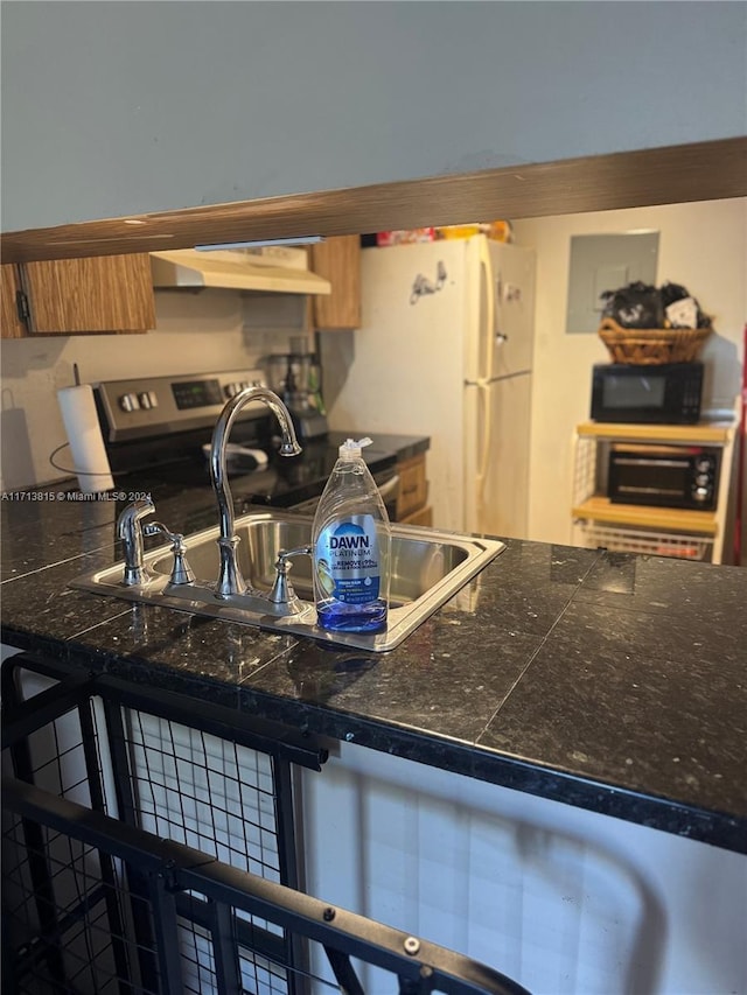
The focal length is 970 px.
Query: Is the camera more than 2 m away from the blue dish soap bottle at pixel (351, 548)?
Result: No.
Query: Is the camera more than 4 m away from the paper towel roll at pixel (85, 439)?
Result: No.
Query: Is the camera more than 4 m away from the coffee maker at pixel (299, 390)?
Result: No.
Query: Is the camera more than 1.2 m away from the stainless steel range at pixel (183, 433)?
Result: Yes.
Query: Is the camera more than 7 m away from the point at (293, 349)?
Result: No.
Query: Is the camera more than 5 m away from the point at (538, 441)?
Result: No.
